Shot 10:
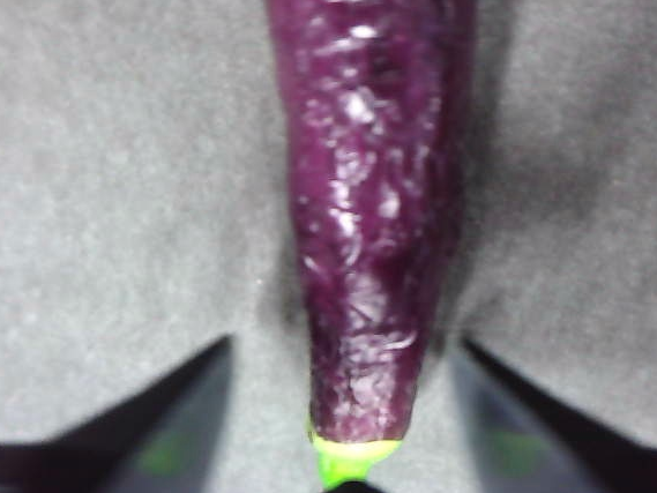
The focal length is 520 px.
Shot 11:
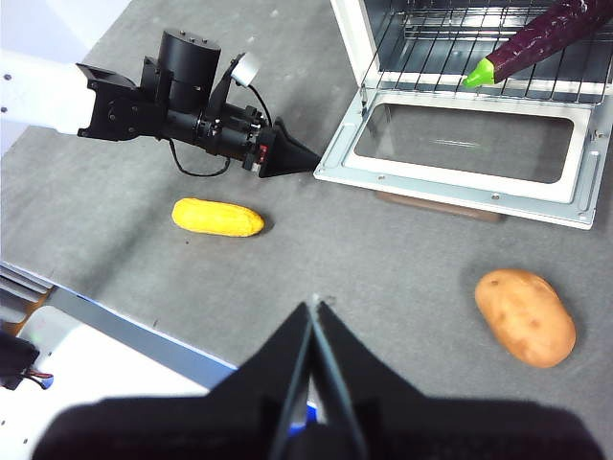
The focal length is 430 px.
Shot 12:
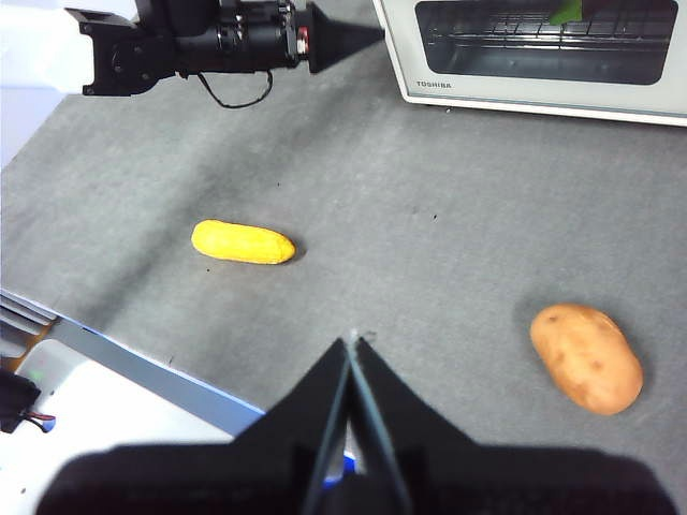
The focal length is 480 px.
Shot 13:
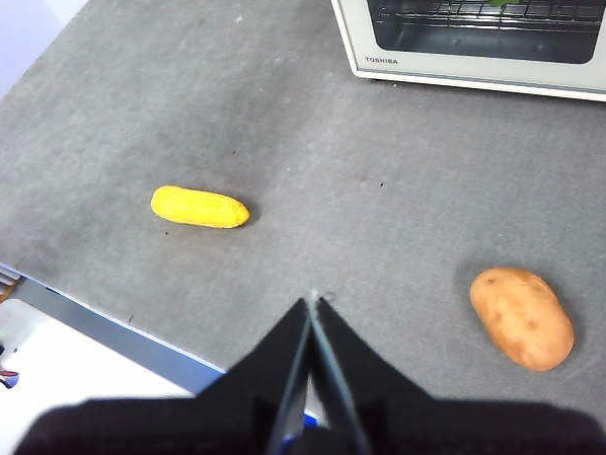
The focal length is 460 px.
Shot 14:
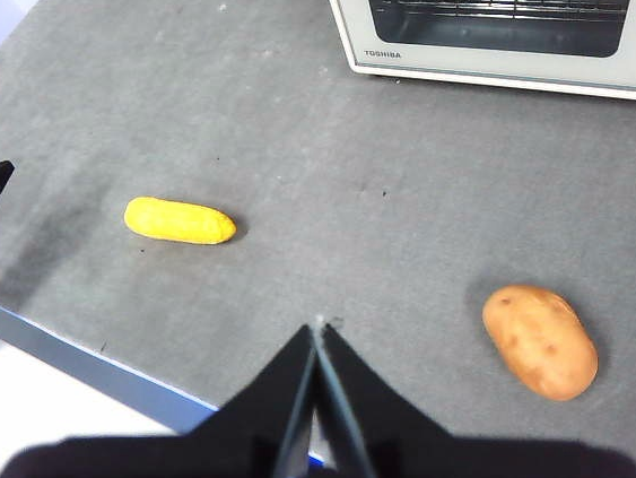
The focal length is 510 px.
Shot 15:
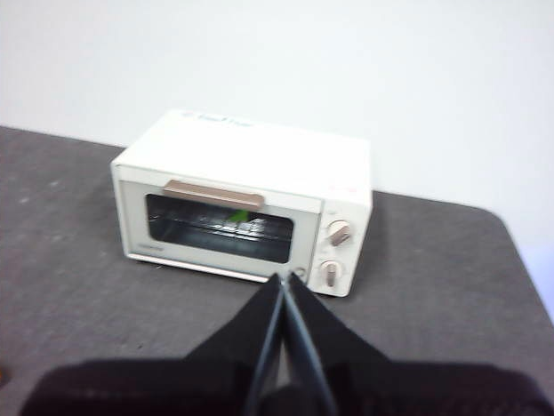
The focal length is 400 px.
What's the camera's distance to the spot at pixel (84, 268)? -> ~25.8 in
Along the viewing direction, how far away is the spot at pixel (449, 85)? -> ~31.2 in
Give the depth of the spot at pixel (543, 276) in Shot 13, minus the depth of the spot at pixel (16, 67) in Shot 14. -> -16.4 in
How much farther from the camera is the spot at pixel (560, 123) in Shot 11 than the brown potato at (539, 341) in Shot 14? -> 5.5 in
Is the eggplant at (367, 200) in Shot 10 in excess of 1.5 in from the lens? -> Yes
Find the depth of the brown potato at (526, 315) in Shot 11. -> ~14.0 in
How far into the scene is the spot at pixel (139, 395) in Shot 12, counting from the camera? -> ~21.0 in
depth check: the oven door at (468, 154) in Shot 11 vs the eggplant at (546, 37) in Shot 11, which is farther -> The oven door
